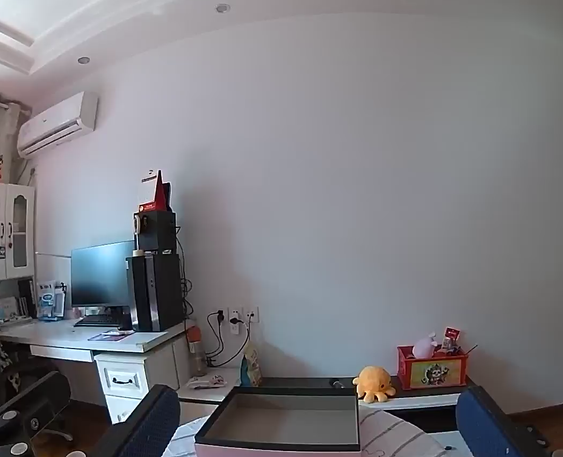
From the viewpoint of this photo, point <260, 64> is 189.3 centimeters away.
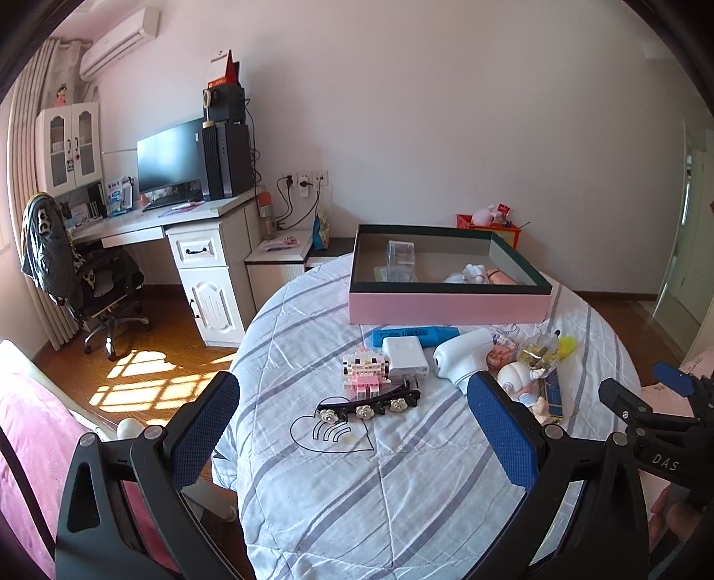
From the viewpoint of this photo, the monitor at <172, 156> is 119.5 centimeters away.
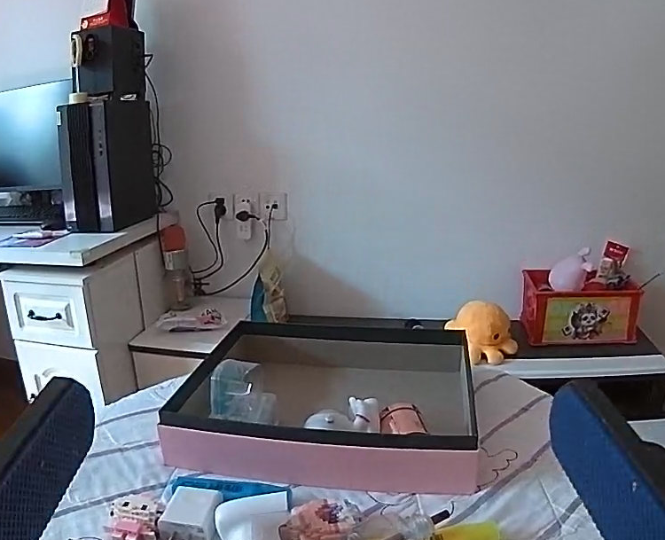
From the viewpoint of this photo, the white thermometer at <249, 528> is 35.2 centimeters away.
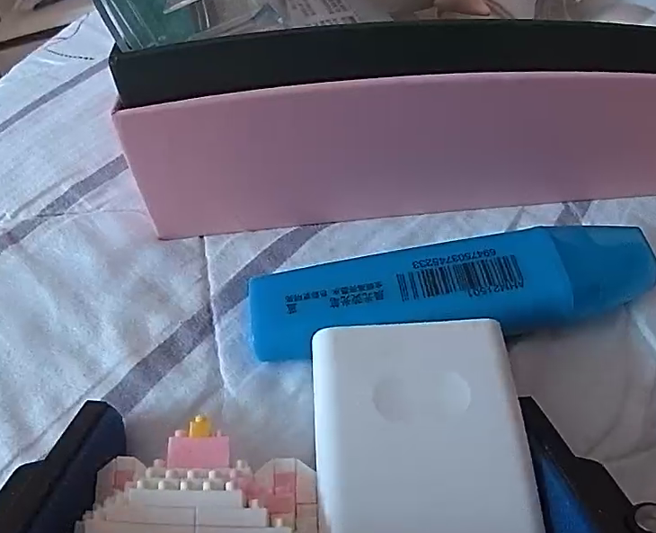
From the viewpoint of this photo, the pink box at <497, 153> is 14.0 centimeters away.
